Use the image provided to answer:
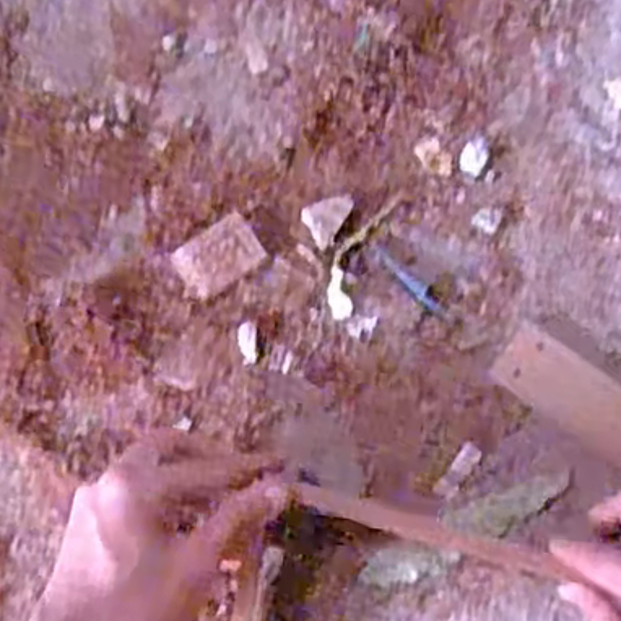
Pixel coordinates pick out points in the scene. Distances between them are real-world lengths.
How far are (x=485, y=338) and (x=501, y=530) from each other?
0.105 meters

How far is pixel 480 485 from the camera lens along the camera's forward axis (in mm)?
549

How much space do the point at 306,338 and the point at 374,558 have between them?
0.408 feet

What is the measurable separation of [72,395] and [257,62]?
215 mm

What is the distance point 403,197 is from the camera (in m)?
0.585

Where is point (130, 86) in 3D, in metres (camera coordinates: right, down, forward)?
(-0.100, -0.125, 0.609)

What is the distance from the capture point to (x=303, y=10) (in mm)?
611

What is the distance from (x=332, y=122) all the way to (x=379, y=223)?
0.210 ft

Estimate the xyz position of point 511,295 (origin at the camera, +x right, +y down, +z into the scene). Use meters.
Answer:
(0.112, -0.008, 0.572)

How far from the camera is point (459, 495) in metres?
0.547

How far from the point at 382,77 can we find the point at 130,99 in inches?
5.63

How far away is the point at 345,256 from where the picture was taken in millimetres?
573

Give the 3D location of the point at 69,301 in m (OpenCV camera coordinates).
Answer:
(-0.130, -0.004, 0.577)

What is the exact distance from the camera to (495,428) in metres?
0.556

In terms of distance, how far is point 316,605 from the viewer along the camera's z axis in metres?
0.529

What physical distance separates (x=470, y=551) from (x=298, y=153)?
23.9 cm

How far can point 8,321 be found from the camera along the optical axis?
57.6 cm

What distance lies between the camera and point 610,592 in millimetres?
474
